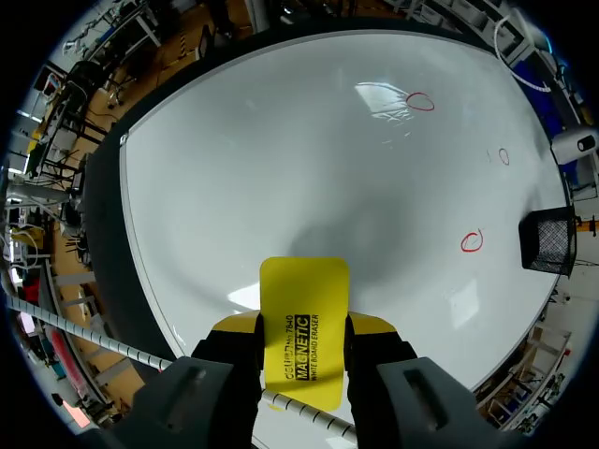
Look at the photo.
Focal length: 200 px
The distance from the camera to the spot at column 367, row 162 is 0.161 m.
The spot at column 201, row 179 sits 0.167 m from the camera.
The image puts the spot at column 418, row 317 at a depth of 0.153 m.
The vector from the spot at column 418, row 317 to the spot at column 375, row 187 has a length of 0.131 m.
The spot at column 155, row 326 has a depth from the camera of 0.165 m.
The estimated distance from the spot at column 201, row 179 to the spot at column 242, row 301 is 0.121 m.
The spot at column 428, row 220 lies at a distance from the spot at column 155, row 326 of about 0.319 m.
